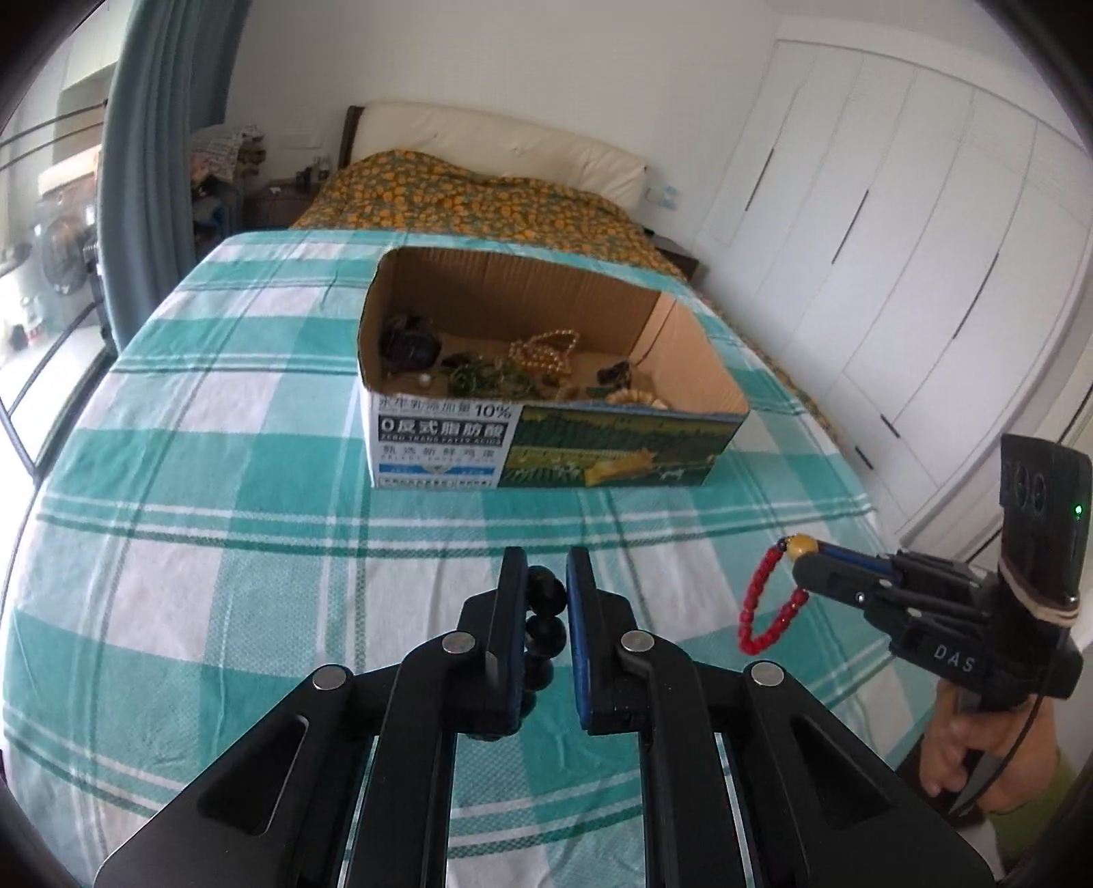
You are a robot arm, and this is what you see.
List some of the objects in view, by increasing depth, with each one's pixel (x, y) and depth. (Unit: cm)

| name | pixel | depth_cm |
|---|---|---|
| cardboard box | [481, 302] | 39.5 |
| orange floral blanket | [395, 189] | 158.3 |
| wooden nightstand | [279, 204] | 164.1 |
| cream leather headboard | [484, 143] | 177.2 |
| wooden nightstand | [688, 264] | 243.8 |

